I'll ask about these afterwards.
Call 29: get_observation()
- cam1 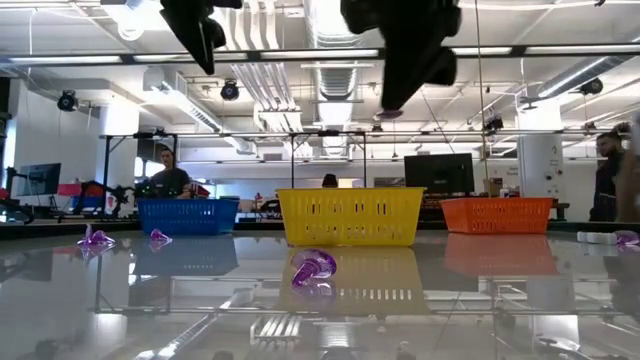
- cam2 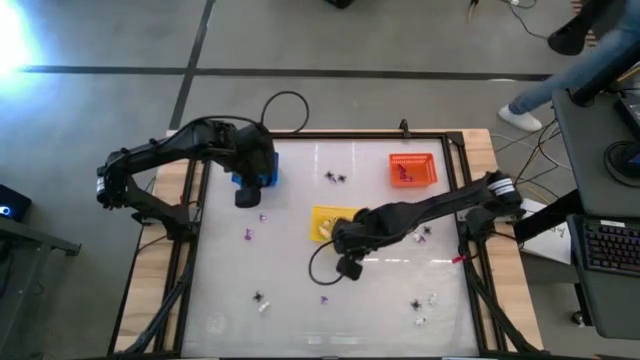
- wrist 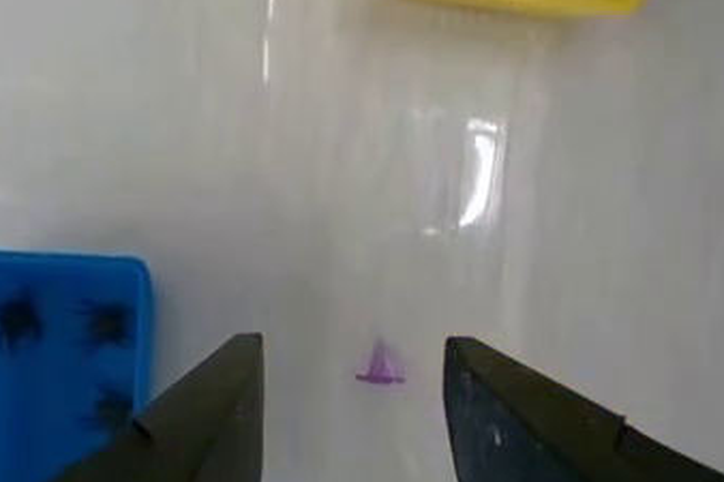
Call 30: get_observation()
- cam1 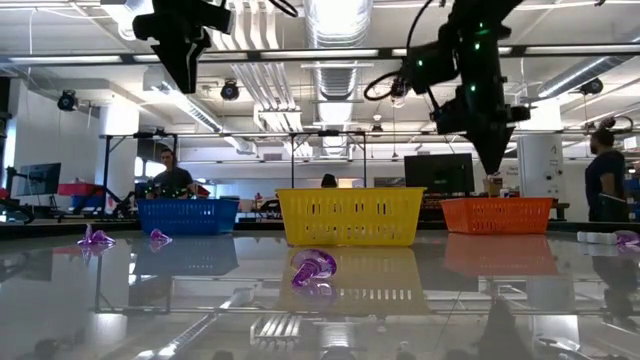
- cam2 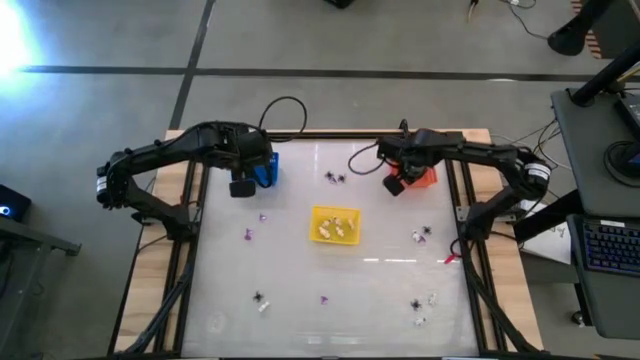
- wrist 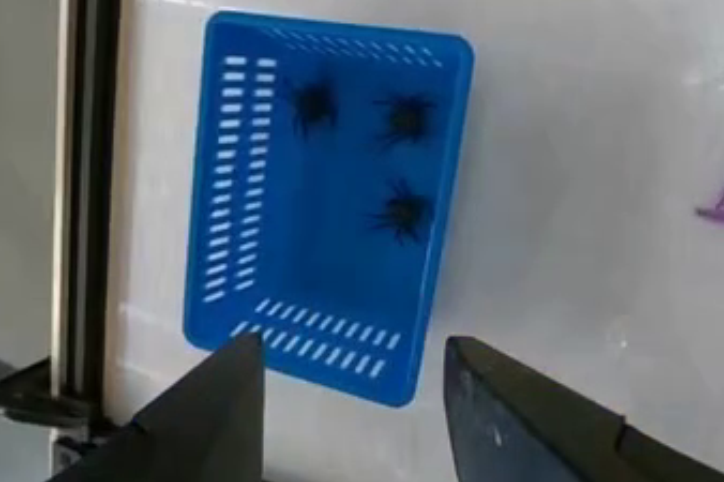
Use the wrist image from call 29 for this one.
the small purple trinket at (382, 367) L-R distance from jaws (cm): right 3.3
